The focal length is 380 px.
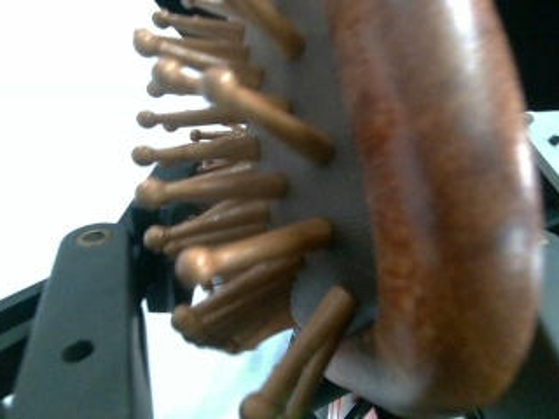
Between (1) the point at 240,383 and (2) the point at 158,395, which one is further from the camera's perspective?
(1) the point at 240,383

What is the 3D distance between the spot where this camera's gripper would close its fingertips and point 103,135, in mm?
228

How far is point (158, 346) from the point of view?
0.754 feet

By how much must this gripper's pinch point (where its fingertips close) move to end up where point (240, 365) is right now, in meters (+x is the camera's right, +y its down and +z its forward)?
(-0.030, 0.120, 0.170)

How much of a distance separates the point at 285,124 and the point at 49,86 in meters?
0.268

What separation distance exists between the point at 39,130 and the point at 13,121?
0.015m

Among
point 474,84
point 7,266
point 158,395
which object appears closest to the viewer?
point 474,84

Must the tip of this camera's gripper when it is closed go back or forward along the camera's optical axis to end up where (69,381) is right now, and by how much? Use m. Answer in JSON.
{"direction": "back", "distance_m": 0.056}

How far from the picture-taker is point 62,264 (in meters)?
0.073

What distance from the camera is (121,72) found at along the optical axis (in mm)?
342

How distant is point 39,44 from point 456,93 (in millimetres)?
326

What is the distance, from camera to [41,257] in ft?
0.652

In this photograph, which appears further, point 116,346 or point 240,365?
point 240,365

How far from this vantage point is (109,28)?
364 millimetres

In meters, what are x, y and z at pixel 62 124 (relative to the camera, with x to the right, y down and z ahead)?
(-0.151, -0.059, 0.256)

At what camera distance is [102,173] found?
26.4 centimetres

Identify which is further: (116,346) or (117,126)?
(117,126)

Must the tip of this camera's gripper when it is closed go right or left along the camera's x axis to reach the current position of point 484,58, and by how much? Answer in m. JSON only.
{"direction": "right", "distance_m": 0.025}

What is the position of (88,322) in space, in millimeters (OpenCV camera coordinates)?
(-31, 19, 61)

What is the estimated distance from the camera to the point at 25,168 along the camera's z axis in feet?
0.714

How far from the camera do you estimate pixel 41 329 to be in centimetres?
5.9

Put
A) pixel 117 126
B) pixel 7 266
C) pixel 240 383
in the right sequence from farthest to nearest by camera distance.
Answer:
1. pixel 117 126
2. pixel 240 383
3. pixel 7 266

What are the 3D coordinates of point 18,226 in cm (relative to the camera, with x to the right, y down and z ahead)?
(-14.1, 0.9, 19.8)

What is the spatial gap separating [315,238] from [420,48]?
3.6 cm

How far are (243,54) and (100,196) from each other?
203 mm

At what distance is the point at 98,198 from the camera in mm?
250

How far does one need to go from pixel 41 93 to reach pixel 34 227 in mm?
108
